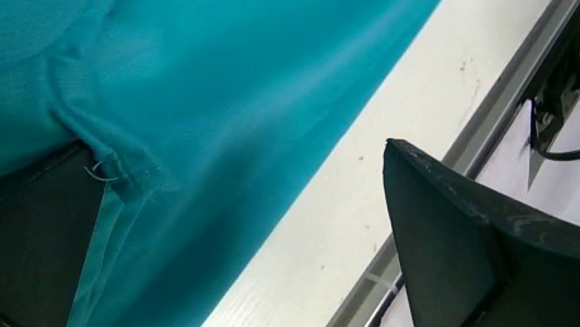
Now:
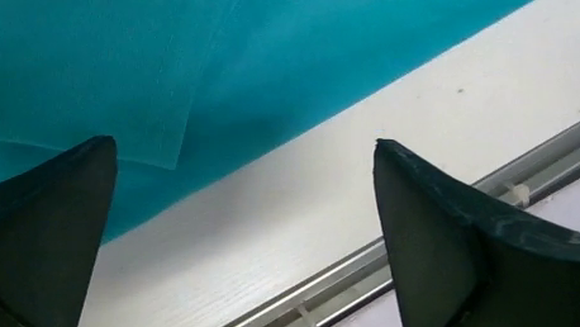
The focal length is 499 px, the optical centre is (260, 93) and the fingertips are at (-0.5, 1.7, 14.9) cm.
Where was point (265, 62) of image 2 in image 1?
[174, 230]
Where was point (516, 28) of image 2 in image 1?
[392, 84]
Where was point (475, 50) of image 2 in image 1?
[365, 120]
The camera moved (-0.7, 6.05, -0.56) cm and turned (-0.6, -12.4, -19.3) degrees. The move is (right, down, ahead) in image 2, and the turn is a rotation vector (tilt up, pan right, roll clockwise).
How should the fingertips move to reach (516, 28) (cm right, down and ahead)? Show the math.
Match in image 1: (392, 84)
Lens distortion: small
Corrected for the turn = (392, 84) rotated by (0.6, 12.4, 19.3) degrees = (510, 145)
Disparity in y = 145 - 28 = 117 px
Pixels from centre = 145 - 93 = 52 px
Depth = (focal length * move down - pixels from centre * move ahead) / disparity = (499 * 6.05 - 52 * (-0.56)) / 117 = (3018.95 - (-29.12)) / 117 = 3048.07 / 117 = 26.1 cm
Right of the camera = (x - centre x) * depth / focal length = (516 - 260) * 26.1 / 499 = 13.4 cm
Down from the camera = (y - centre y) * depth / focal length = (28 - 93) * 26.1 / 499 = -3.4 cm
From the fingertips = (right, down, depth) - fingertips = (13.4, -3.4, 26.1) - (-0.5, 1.7, 14.9) = (13.9, -5.1, 11.2) cm
Would the fingertips close on that exact spot? no
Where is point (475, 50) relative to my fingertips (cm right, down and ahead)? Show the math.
Match in image 1: (365, 120)
Lens distortion: small
Corrected for the turn = (365, 120) rotated by (0.6, 12.4, 19.3) degrees = (467, 171)
Disparity in y = 171 - 50 = 121 px
Pixels from centre = 171 - 93 = 78 px
Depth = (focal length * move down - pixels from centre * move ahead) / disparity = (499 * 6.05 - 78 * (-0.56)) / 121 = (3018.95 - (-43.68)) / 121 = 3062.63 / 121 = 25.3 cm
Right of the camera = (x - centre x) * depth / focal length = (475 - 260) * 25.3 / 499 = 10.9 cm
Down from the camera = (y - centre y) * depth / focal length = (50 - 93) * 25.3 / 499 = -2.2 cm
From the fingertips = (right, down, depth) - fingertips = (10.9, -2.2, 25.3) - (-0.5, 1.7, 14.9) = (11.4, -3.9, 10.4) cm
Would the fingertips close on that exact spot? no
